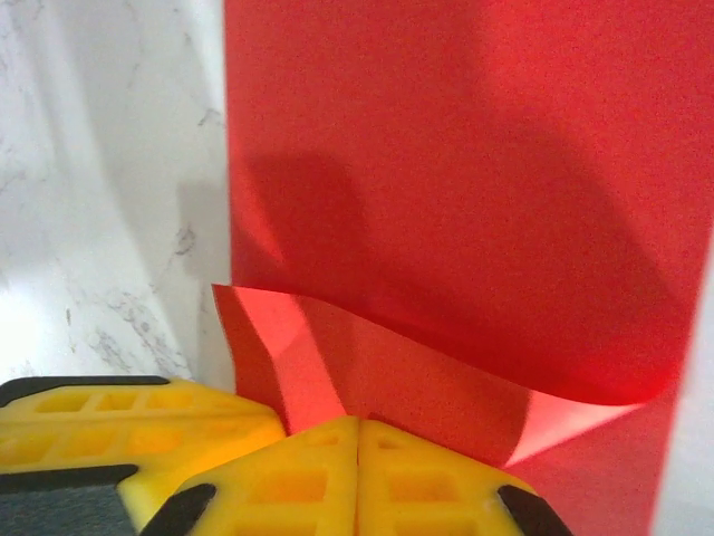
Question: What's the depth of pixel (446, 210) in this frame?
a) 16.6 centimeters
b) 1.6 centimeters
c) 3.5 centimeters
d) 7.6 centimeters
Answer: d) 7.6 centimeters

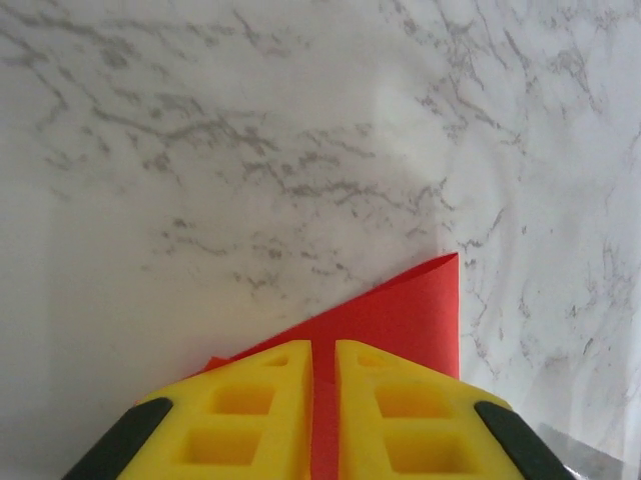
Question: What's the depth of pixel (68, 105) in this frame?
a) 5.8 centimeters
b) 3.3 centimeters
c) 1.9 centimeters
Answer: a) 5.8 centimeters

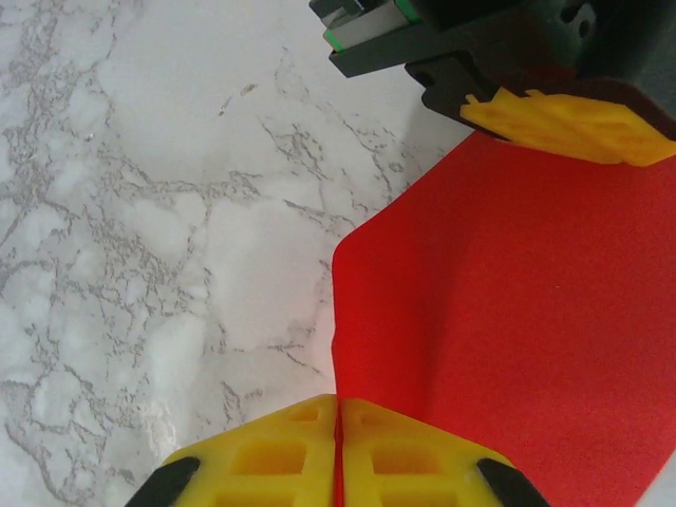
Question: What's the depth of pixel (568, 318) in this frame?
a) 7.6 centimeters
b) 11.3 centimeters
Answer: b) 11.3 centimeters

